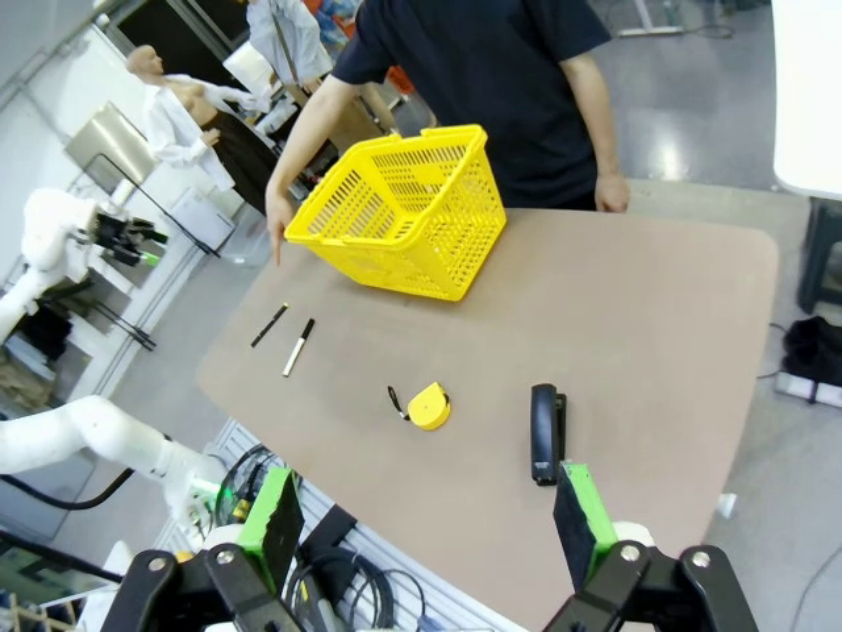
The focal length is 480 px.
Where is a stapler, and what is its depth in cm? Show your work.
Position in the image: (547, 432)
Opposite edges: (548, 383), (548, 485)
Size in pixels = 485 − 383 = 102 px
Physical size ≈ 12.0 cm
Depth = focal length × physical size ÷ size in pixels = 480 × 12.0 ÷ 102 = 56.5 cm
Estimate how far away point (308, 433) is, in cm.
80.4
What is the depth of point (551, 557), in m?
0.48
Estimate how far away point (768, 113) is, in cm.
178.6
